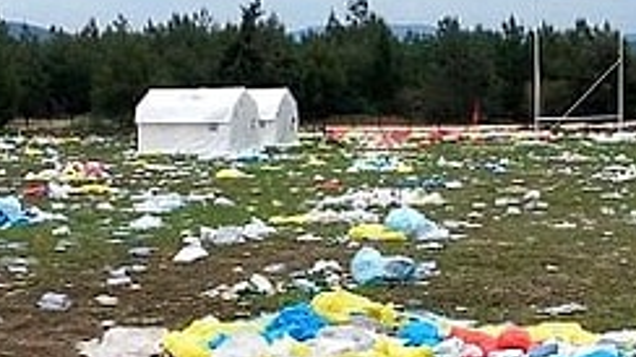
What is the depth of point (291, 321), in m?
7.207
